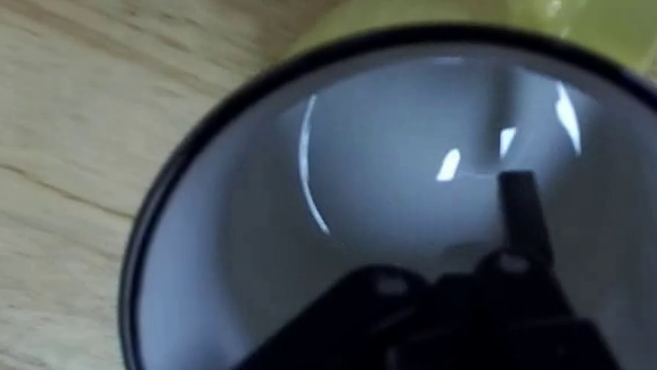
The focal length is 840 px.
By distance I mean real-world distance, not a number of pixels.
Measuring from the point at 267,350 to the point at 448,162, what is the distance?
0.100 metres

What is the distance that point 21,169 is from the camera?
219 mm

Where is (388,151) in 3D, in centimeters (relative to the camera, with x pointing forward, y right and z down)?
(19.9, 1.5, -0.8)

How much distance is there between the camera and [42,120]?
21.4 cm

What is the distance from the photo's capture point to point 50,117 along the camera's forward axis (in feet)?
0.700

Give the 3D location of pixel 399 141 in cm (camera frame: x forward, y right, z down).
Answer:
(19.9, 1.7, -1.0)

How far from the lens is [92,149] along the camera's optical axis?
0.706 ft

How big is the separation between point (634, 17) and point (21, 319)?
174 millimetres

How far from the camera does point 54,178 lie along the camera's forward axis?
0.219 m

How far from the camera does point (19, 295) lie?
0.767 ft

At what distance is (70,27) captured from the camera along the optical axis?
20.4 cm

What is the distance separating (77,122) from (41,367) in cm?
7.2

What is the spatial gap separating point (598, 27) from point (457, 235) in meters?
0.063

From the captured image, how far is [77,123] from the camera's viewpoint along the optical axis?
213 mm

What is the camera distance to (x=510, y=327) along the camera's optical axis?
103 mm

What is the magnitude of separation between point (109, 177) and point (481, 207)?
92 millimetres

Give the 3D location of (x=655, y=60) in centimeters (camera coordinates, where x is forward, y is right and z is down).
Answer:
(18.9, 7.8, -3.0)
